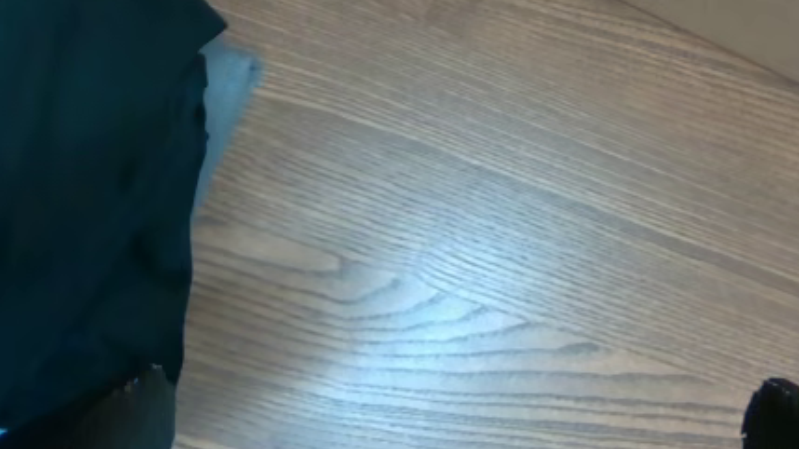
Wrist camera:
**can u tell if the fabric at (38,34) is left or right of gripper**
In this image, the fabric at (38,34) sits on the gripper's left.

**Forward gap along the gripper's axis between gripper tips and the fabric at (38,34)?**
The approach-axis offset between the TCP and the fabric at (38,34) is 14.4 cm.

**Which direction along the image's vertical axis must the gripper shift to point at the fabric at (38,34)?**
Going by the hand-eye camera, the hand must shift toward the fabric at (38,34) up.

